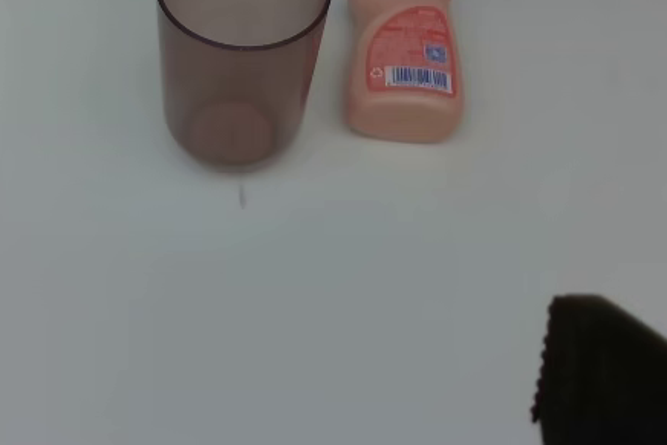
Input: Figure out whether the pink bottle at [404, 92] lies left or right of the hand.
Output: right
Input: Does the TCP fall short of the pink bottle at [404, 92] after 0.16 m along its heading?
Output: Yes.
